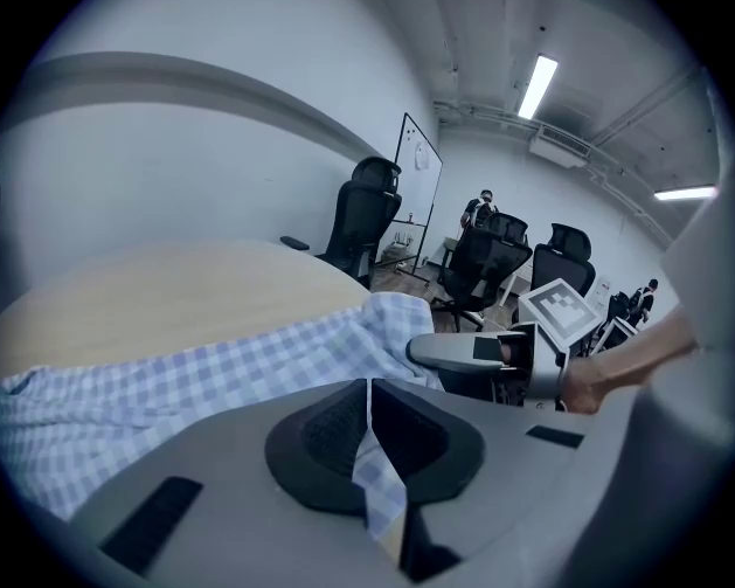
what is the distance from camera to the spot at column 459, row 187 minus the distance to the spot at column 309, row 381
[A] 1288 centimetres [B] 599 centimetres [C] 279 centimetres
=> [C] 279 centimetres
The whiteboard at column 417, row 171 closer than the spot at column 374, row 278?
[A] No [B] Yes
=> [B] Yes
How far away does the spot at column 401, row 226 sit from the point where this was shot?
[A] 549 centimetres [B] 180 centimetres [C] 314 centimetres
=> [C] 314 centimetres
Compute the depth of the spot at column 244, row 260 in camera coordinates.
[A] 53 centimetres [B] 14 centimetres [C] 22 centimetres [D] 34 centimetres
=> [D] 34 centimetres
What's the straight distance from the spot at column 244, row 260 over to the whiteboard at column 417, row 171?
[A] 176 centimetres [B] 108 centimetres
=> [A] 176 centimetres
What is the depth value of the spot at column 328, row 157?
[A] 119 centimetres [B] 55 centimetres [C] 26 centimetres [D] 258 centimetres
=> [A] 119 centimetres
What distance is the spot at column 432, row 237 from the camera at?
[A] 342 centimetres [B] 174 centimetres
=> [A] 342 centimetres
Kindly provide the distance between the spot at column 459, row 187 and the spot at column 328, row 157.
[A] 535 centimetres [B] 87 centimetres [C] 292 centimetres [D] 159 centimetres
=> [C] 292 centimetres
